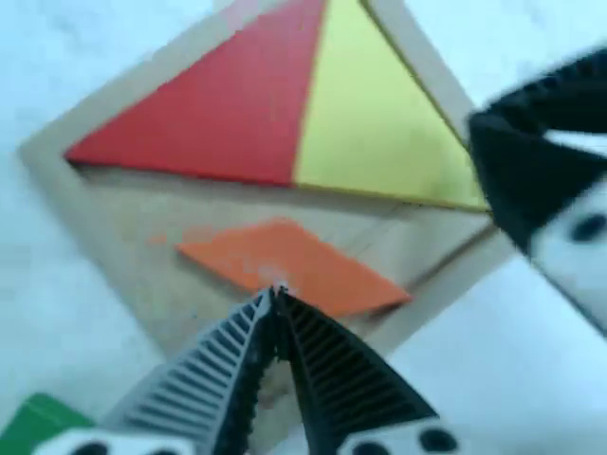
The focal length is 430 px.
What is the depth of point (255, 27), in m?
0.13
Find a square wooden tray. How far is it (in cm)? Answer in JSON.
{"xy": [76, 217], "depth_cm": 13.3}
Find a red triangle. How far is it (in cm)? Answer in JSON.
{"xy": [217, 105], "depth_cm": 13.1}
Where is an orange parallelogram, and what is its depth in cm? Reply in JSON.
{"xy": [294, 264], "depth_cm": 13.8}
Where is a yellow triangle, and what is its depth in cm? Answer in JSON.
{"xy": [379, 122], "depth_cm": 13.4}
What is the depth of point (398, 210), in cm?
14.1
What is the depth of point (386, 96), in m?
0.13
